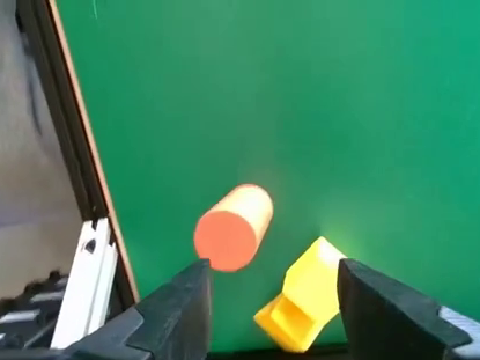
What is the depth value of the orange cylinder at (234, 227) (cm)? 17.2cm
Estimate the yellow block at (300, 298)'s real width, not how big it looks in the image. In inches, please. 1.4in
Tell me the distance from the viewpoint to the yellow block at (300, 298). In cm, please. 20.3cm
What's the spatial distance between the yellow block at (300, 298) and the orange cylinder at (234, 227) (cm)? 6.1cm
